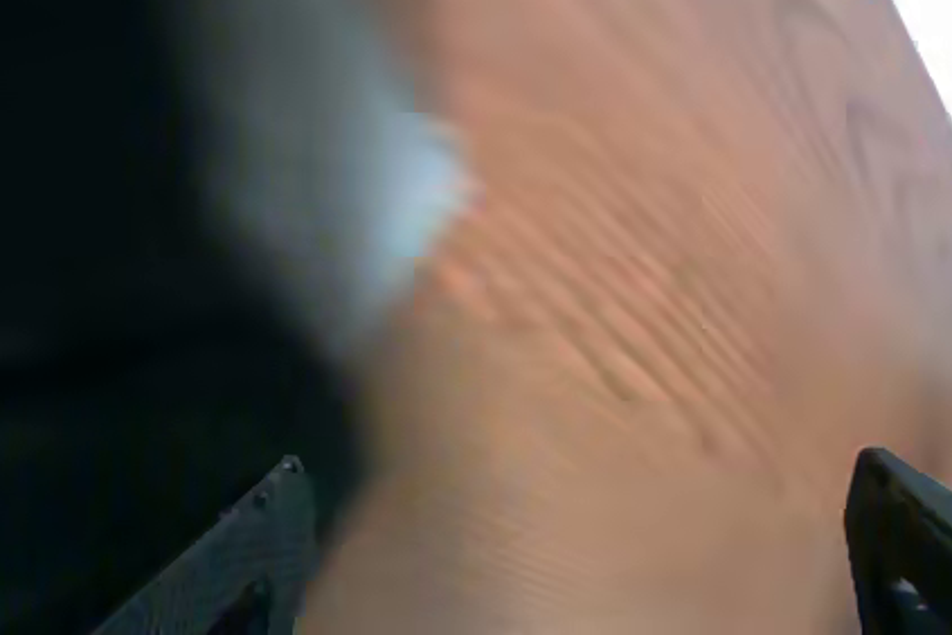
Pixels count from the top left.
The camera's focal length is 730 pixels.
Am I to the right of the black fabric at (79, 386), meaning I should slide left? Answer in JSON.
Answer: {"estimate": true}
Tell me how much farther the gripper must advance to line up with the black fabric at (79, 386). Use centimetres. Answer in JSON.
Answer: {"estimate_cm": 9.2}
